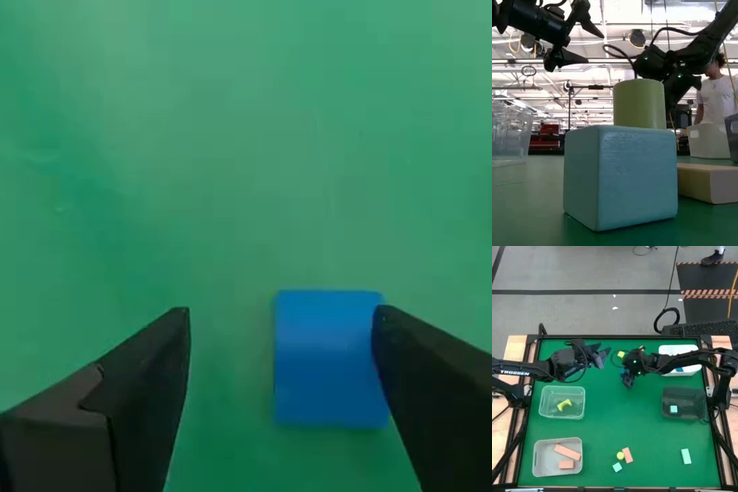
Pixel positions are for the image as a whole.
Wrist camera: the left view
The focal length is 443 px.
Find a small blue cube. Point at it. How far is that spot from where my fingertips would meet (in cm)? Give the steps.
Where the fingertips would meet: at (280, 323), depth ≈ 10.9 cm
Small blue cube: at (329, 358), depth ≈ 11.4 cm
Forward = object depth - fingertip depth = 11.4 - 10.9 = 0.5 cm
Right of the fingertips ≈ 1.3 cm
Down from the fingertips ≈ 1.0 cm
Distance = sqrt(forward^2 + right^2 + down^2) = sqrt(0.5^2 + 1.3^2 + 1.0^2) = 1.7 cm
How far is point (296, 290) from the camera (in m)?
0.130
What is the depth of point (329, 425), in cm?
12.5
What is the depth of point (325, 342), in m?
0.115
